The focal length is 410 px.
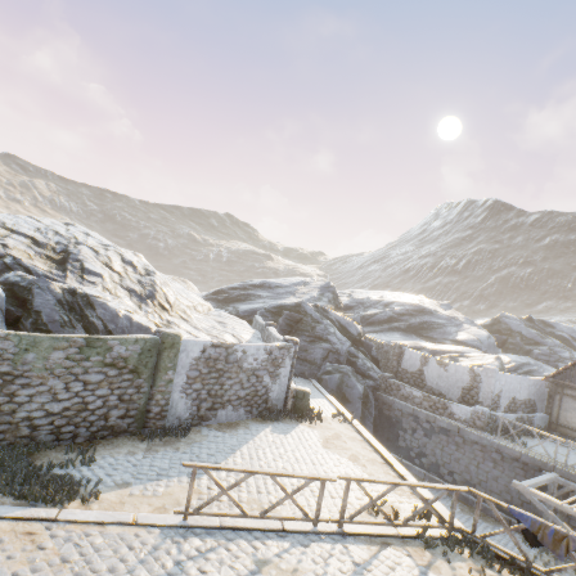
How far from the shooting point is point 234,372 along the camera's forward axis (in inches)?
607

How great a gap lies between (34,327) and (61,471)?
5.15 metres

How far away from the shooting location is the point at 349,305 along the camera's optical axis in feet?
128

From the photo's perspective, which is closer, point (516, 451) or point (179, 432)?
point (179, 432)

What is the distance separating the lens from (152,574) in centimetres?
728

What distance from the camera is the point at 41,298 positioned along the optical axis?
13.8m

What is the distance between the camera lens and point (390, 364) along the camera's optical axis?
1045 inches

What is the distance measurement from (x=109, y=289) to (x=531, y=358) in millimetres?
36371

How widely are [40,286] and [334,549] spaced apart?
12.0 meters

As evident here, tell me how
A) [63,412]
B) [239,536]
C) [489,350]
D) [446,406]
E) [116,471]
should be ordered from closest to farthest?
[239,536] → [116,471] → [63,412] → [446,406] → [489,350]

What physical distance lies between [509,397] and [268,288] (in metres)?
20.7

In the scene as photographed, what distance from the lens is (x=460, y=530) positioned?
10.2 meters

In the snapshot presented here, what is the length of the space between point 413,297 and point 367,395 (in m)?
18.9

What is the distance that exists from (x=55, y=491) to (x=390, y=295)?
3676 cm

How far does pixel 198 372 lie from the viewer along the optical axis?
562 inches

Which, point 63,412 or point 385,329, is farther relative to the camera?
point 385,329

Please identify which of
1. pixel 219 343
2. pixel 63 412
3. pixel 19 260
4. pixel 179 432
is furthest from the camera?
pixel 19 260

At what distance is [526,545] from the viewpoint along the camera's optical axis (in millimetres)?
16555

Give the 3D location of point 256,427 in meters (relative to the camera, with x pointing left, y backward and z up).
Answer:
(1.13, -15.43, -5.22)

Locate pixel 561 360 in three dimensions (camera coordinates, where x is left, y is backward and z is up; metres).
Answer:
(-24.86, -36.09, -6.69)

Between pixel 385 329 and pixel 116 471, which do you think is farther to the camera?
pixel 385 329

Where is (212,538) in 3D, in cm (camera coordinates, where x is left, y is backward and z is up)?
(151, -852, -511)

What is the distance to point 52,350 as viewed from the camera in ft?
36.1
